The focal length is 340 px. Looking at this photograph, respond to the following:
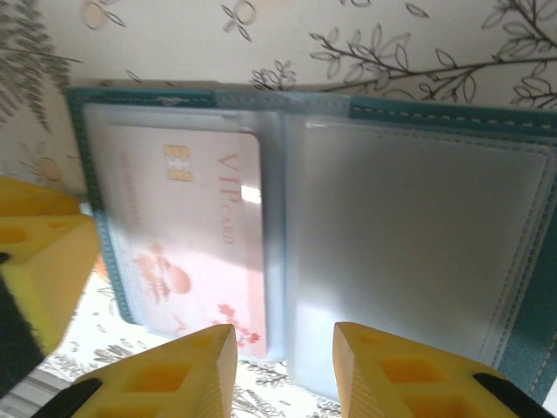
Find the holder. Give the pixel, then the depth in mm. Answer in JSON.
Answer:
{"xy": [418, 235], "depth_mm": 94}

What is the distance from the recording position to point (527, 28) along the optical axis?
0.076 m

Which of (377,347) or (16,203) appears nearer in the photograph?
(377,347)

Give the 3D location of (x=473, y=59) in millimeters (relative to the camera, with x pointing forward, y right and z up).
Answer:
(81, 46, 36)

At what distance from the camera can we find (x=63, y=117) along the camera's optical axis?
12.7 centimetres

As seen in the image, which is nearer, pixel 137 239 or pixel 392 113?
pixel 392 113

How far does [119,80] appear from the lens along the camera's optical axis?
0.113 meters

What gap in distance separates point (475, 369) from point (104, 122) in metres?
0.126

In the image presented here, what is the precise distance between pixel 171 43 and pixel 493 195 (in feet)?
0.328

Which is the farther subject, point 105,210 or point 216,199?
point 105,210

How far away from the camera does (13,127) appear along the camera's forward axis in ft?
0.451

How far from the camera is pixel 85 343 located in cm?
18.6

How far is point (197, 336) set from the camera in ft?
0.268

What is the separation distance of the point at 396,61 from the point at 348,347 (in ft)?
0.232

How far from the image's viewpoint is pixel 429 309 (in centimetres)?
10.1

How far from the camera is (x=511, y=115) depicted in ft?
0.264

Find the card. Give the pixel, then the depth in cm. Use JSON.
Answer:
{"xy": [191, 235], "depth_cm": 11.9}

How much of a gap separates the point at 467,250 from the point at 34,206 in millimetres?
135

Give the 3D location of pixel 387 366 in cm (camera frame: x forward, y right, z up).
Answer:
(7.1, 2.2, -3.3)
